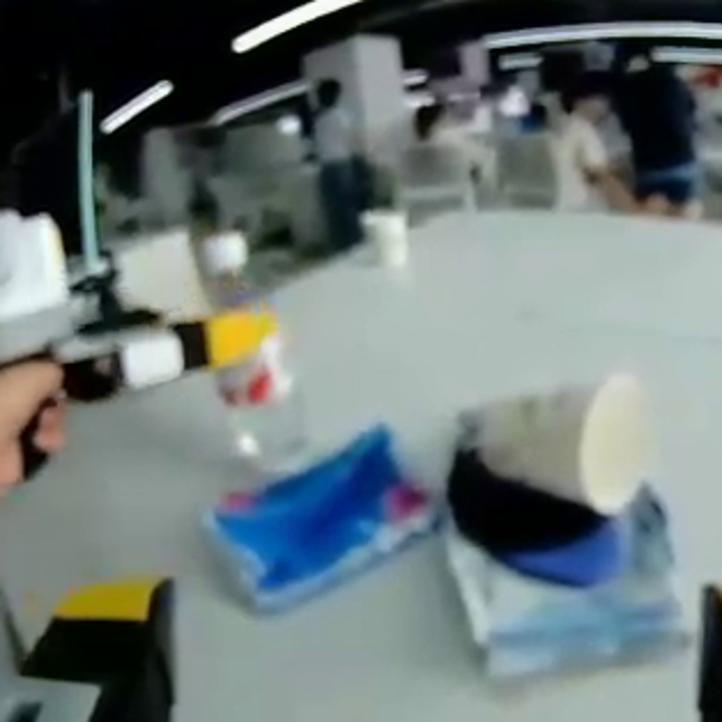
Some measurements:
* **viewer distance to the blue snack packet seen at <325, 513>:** 28 cm
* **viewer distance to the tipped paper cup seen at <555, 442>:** 23 cm
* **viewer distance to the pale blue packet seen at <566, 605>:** 22 cm
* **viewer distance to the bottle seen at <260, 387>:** 31 cm
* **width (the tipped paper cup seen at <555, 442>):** 6 cm
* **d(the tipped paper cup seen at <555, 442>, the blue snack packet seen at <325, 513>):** 14 cm
